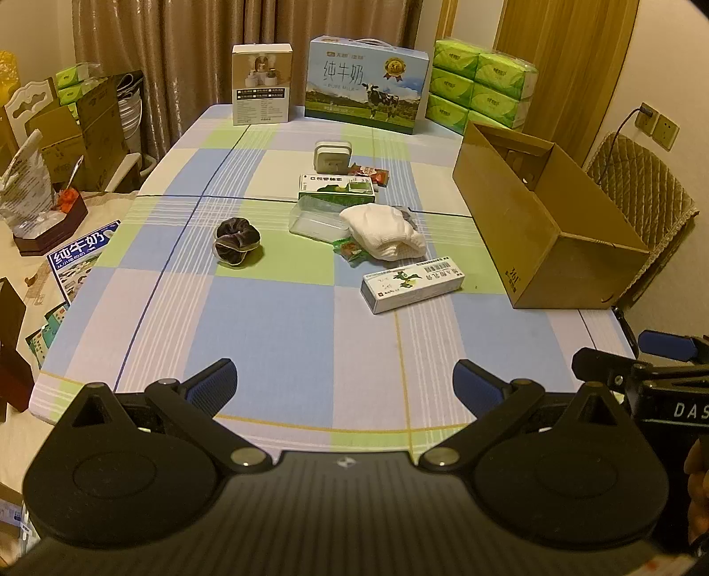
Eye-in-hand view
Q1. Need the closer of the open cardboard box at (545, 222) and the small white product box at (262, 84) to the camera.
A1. the open cardboard box

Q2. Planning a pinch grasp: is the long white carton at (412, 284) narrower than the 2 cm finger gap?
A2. no

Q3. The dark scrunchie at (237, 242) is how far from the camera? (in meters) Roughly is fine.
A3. 0.38 m

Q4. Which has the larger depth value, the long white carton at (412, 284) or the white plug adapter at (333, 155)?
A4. the white plug adapter

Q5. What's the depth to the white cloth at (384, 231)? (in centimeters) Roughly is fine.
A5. 40 cm

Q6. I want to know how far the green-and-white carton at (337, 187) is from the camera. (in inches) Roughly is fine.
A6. 19 in

